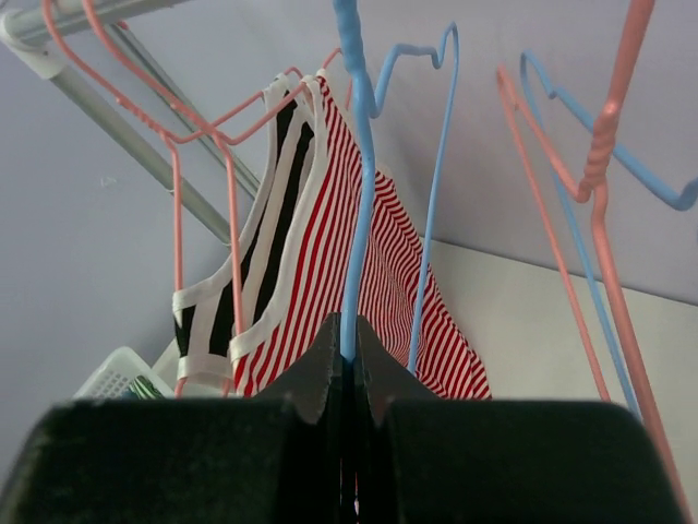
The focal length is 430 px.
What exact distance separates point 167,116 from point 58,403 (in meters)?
0.56

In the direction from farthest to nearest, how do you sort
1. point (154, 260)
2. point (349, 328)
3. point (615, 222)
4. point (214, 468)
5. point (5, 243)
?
point (154, 260) → point (5, 243) → point (615, 222) → point (349, 328) → point (214, 468)

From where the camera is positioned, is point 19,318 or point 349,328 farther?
point 19,318

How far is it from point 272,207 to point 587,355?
1.306 ft

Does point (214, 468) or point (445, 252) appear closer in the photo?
point (214, 468)

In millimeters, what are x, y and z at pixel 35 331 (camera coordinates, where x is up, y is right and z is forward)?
(-109, -535, 710)

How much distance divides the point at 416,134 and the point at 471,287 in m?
0.25

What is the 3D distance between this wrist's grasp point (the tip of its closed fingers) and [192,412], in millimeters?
117

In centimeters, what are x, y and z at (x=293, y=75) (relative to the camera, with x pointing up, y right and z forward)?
(23.6, -7.4, 52.6)

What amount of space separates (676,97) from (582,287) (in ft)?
0.99

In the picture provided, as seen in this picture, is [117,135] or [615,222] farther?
[615,222]

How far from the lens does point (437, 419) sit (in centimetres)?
3.2

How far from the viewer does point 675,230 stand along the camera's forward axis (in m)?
0.42

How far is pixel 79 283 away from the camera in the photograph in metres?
0.74

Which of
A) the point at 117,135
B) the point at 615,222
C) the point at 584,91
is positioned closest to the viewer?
the point at 584,91

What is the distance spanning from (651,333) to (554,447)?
1.891ft

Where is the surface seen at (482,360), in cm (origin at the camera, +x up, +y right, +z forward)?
(-12.5, 17.1, 56.5)

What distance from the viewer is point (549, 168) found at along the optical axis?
43.8cm

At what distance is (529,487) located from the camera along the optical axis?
29 millimetres

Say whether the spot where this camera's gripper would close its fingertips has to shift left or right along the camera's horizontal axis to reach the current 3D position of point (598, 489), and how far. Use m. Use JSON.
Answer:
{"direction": "right", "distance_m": 0.019}

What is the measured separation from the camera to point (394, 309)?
46.5cm

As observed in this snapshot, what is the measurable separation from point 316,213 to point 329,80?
4.82 inches

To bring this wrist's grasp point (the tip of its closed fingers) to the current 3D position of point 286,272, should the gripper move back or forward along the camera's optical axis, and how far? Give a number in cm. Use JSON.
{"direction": "forward", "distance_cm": 15.8}

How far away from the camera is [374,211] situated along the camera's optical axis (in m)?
0.46

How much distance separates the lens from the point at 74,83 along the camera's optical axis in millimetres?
341

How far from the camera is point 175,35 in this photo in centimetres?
60.4

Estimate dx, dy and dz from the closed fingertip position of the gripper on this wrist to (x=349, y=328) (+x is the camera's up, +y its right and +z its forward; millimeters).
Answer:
(2, 1, -25)
